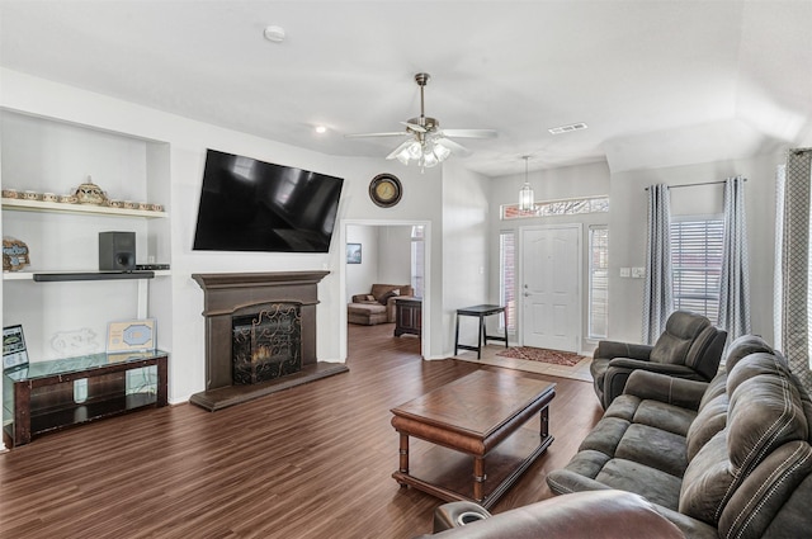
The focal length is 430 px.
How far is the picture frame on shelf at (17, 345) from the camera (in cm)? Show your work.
Edges: (9, 326), (16, 368)
Real size ≈ 35.7 cm
Size in pixels = √((16 - 9)² + (368 - 326)²) = 43 px
Distance = focal length · real size / size in pixels = 430 · 35.7 / 43 = 357.0 cm
